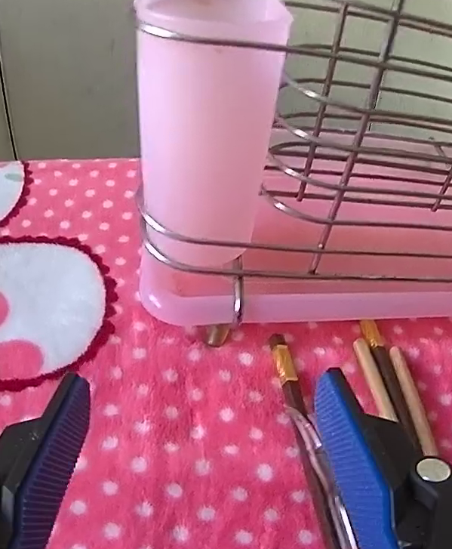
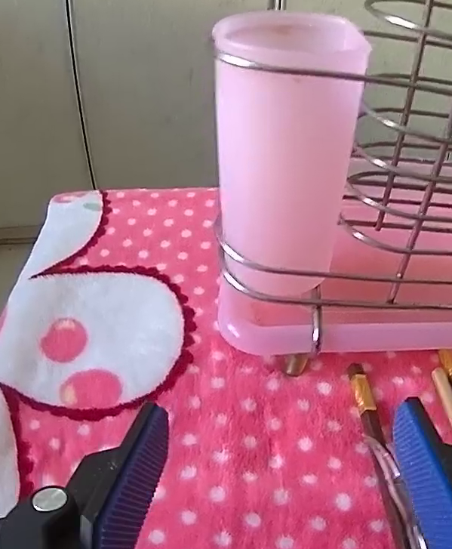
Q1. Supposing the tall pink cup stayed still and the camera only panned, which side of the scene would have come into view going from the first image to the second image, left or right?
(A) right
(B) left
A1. B

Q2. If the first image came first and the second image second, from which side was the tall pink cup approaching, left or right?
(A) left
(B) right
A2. A

